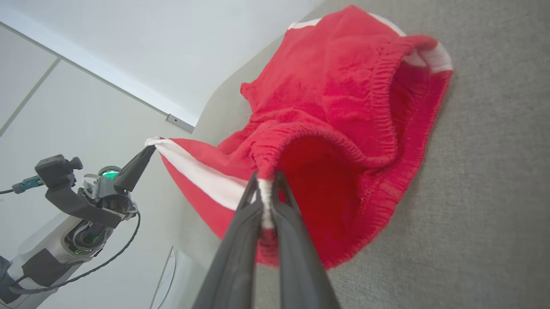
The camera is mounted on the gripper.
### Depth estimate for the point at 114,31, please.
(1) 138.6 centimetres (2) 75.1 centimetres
2

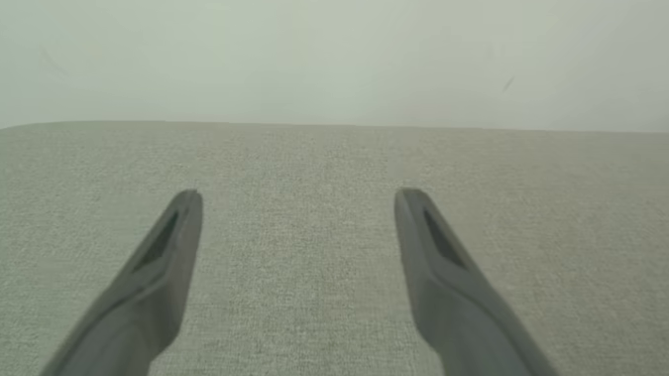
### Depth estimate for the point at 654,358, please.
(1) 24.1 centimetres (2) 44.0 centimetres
1

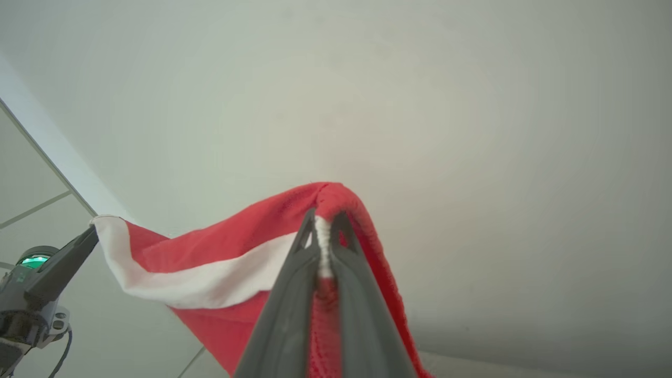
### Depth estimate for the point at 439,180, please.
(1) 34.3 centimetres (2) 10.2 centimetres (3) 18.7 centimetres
1

